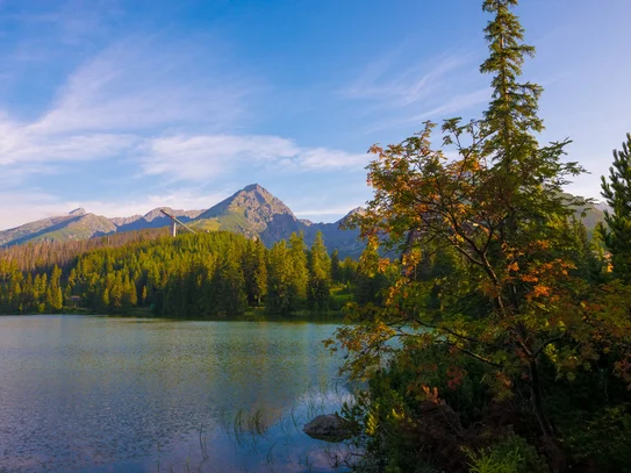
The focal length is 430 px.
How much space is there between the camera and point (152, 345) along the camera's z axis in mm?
54596

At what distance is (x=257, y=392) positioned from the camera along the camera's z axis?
28727 mm

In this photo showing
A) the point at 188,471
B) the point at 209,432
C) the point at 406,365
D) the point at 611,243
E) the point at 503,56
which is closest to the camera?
the point at 406,365

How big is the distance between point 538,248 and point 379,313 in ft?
13.7

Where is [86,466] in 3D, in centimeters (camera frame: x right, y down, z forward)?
(-906, 911, 1719)

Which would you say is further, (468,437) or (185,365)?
(185,365)

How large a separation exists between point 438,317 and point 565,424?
452cm

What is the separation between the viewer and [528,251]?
10.9 meters

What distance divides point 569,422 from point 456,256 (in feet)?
17.6

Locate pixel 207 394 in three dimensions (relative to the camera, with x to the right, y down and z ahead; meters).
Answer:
(-7.04, 10.31, 28.33)

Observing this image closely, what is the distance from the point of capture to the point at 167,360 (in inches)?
1666

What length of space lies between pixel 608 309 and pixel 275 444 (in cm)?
1488

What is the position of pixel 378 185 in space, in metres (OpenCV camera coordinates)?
(1.51, -1.23, 10.44)

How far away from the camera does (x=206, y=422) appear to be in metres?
22.5

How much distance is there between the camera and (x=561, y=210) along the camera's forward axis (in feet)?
38.0

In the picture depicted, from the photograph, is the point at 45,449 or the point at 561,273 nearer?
the point at 561,273

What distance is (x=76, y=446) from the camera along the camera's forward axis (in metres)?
19.4

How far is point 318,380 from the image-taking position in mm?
31701

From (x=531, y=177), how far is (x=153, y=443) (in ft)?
61.7

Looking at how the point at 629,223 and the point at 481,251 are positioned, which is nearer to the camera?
the point at 481,251

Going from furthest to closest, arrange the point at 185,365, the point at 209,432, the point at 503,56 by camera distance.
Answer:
the point at 185,365 > the point at 503,56 > the point at 209,432

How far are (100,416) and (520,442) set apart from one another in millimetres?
22201

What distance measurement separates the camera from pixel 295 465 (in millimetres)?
16591
